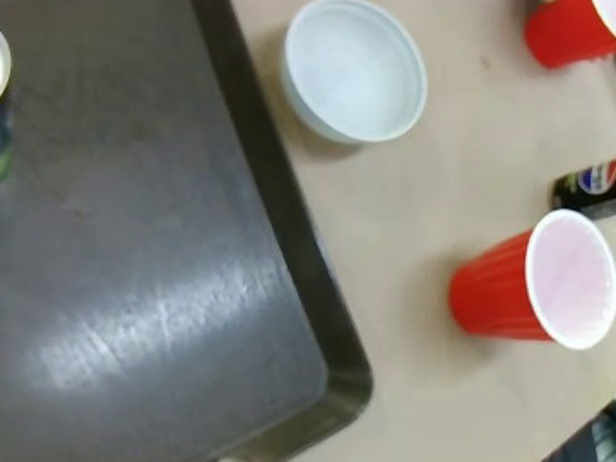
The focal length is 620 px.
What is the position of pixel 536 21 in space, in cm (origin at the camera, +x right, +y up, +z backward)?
(23.1, 22.1, -58.8)

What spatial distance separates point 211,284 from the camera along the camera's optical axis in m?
0.417

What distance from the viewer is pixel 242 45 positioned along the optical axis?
1.410 feet

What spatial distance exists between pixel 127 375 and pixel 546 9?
1.692 ft

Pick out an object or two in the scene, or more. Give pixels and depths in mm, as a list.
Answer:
- bowl (353,67): 489 mm

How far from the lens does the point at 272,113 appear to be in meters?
0.425

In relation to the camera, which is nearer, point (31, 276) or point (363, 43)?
point (31, 276)

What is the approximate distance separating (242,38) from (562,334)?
313mm

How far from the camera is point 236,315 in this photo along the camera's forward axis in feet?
1.386

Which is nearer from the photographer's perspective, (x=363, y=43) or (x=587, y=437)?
(x=363, y=43)

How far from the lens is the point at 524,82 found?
0.593 m

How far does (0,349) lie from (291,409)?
8.02 inches

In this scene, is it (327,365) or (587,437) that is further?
(587,437)

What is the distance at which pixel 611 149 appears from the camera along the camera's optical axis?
25.03 inches

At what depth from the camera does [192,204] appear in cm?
42.0

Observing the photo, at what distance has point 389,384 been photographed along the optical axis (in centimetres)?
46.4

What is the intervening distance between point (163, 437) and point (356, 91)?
0.972ft

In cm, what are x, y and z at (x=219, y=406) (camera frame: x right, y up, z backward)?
(-6.1, -11.6, -40.3)
